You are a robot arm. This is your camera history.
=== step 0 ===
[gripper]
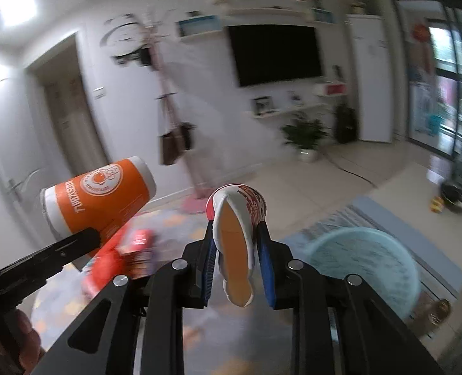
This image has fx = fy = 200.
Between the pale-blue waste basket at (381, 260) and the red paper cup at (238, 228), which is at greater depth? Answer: The pale-blue waste basket is deeper.
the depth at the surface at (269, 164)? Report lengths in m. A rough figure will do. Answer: I'd estimate 2.2 m.
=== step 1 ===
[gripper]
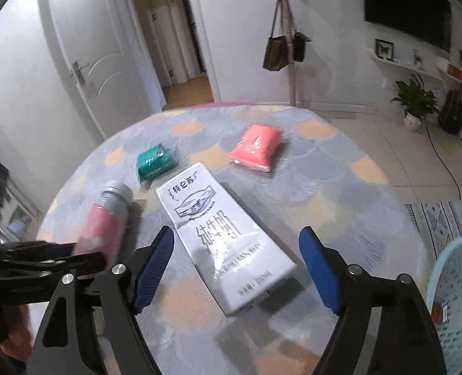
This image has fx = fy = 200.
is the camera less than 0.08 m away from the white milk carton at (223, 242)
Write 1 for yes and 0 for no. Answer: 0
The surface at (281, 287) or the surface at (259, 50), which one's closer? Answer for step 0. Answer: The surface at (281, 287) is closer to the camera.
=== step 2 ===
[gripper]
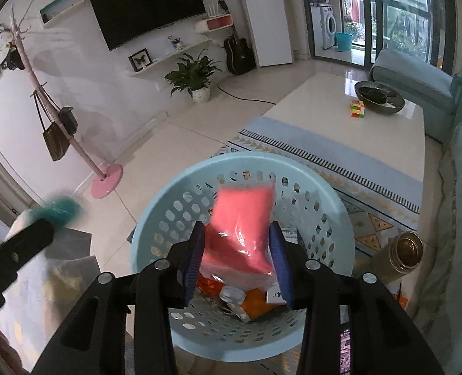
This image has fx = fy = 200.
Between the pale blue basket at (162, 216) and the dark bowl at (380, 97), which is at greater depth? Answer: The dark bowl.
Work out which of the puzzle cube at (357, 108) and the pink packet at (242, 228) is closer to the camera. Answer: The pink packet is in front.
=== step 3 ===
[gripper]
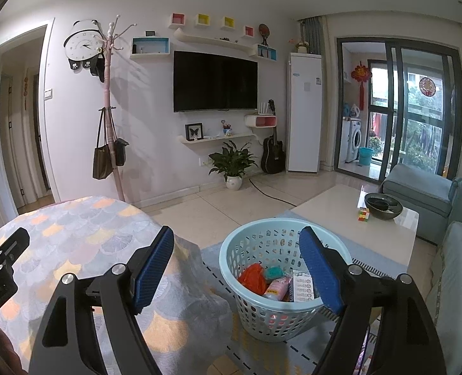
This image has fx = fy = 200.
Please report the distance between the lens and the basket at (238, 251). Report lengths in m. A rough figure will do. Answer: That's 0.4 m.
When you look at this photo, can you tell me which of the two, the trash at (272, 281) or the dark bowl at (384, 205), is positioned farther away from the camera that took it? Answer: My answer is the dark bowl.
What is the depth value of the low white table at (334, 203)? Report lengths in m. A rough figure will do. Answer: 1.1 m or so.
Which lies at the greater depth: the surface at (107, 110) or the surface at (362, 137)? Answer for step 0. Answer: It's the surface at (362, 137).
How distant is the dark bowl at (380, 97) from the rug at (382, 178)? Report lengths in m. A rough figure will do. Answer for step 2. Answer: I get 0.5 m.
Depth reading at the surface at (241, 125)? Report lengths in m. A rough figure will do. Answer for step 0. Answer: Looks like 1.9 m.
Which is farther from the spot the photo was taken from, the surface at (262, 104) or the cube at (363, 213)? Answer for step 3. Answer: It would be the surface at (262, 104).
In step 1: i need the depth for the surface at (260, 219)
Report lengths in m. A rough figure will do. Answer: Estimated at 0.2 m.
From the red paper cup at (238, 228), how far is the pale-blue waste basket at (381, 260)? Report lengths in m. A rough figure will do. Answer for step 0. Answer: Around 0.5 m, point to point.
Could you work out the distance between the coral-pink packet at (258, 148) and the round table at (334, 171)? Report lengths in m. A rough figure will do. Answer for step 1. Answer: Roughly 0.1 m.
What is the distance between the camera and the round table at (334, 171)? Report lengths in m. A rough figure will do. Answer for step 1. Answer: I'd estimate 0.2 m.
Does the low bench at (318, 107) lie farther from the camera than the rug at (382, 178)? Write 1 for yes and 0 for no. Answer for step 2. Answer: 1
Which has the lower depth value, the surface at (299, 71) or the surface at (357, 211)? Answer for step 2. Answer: It's the surface at (357, 211).
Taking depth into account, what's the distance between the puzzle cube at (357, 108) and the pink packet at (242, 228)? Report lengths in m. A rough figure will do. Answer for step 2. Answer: I get 0.8 m.
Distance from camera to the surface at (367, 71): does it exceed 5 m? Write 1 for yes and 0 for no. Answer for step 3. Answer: 0
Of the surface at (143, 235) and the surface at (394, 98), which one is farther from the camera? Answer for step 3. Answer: The farther one is the surface at (394, 98).
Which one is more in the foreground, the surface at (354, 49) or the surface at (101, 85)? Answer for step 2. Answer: Pretty sure it's the surface at (101, 85).
